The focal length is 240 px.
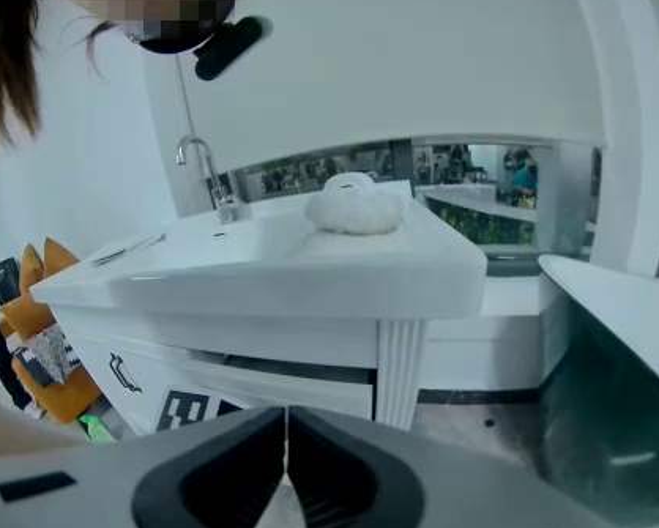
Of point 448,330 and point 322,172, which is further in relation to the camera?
point 322,172

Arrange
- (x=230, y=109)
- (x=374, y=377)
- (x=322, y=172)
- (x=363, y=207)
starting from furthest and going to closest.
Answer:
(x=322, y=172), (x=230, y=109), (x=363, y=207), (x=374, y=377)

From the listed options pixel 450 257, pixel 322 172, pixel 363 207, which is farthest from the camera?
pixel 322 172

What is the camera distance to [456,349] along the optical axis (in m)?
0.746

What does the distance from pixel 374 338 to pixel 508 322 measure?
0.698m

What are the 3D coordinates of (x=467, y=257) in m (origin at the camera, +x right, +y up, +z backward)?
(0.095, 0.006, -0.158)

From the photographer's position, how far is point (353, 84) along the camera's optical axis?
25.64 inches

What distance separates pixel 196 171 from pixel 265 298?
884 mm

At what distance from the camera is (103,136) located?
2.138 feet

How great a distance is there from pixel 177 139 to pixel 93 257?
51.9 cm

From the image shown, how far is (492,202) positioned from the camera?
1.239 meters

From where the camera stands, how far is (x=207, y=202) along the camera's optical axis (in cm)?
89.1

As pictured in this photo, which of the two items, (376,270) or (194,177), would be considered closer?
(376,270)

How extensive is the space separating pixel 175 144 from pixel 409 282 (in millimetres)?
945

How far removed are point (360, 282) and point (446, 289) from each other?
61 mm

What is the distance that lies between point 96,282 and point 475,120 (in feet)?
3.223

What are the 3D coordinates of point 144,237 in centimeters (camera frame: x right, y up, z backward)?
(-64.0, 10.9, -67.8)

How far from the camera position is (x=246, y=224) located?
2.018ft

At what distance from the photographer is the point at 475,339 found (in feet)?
2.357

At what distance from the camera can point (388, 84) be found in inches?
25.06

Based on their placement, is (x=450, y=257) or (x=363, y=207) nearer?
(x=450, y=257)

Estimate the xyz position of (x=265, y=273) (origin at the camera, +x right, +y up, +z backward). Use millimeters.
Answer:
(-50, -7, -183)

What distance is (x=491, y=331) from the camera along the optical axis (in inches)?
27.41
